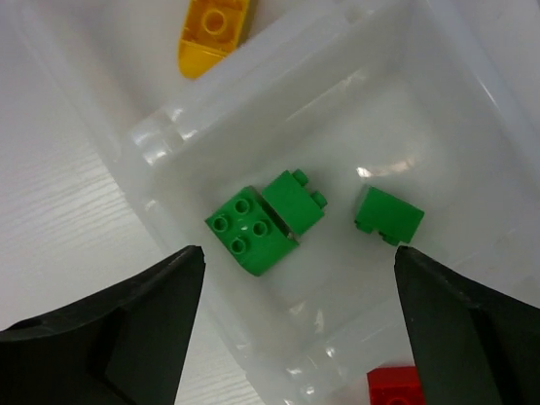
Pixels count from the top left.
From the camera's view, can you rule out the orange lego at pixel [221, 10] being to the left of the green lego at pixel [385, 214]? no
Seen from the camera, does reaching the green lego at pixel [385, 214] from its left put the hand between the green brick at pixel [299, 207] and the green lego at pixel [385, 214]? yes
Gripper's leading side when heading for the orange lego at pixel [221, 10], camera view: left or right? left
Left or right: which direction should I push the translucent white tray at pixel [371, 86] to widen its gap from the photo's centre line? right
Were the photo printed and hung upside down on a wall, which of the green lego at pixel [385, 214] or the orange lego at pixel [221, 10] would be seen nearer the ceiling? the green lego
